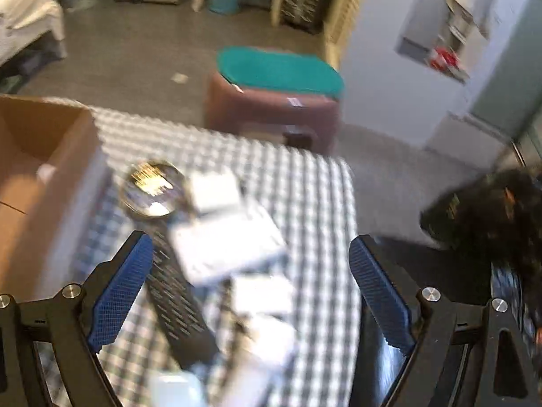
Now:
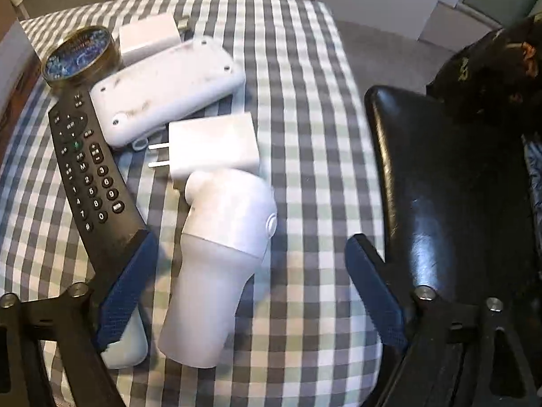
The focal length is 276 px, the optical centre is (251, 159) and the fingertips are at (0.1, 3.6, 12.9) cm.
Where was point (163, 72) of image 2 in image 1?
[231, 236]
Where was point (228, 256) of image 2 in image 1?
[265, 363]
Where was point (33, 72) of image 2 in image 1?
[106, 184]
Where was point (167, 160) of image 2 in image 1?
[229, 299]
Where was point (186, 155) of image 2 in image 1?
[246, 303]
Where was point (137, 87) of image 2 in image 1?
[212, 245]
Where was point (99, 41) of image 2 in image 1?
[172, 181]
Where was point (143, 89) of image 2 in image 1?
[217, 248]
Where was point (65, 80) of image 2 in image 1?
[147, 216]
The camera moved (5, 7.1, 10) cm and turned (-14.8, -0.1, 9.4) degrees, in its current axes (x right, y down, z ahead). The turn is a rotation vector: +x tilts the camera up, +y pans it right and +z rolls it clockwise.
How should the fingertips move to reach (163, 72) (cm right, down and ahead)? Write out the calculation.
In image 1: (231, 236)
Lens distortion: too large to triangulate
Depth ≈ 18.4 cm
Right of the camera ≈ -6.4 cm
Down from the camera ≈ -6.3 cm
From the fingertips = (right, down, depth) − fingertips = (-6.4, -6.3, 18.4) − (0.1, 3.6, 12.9) = (-6.5, -9.9, 5.5) cm
Between the fingers? no
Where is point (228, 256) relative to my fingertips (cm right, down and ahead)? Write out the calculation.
In image 1: (265, 363)
Lens distortion: too large to triangulate
Depth ≈ 11.5 cm
Right of the camera ≈ -1.0 cm
Down from the camera ≈ 4.2 cm
From the fingertips = (right, down, depth) − fingertips = (-1.0, 4.2, 11.5) − (0.1, 3.6, 12.9) = (-1.1, 0.6, -1.4) cm
Between the fingers? yes
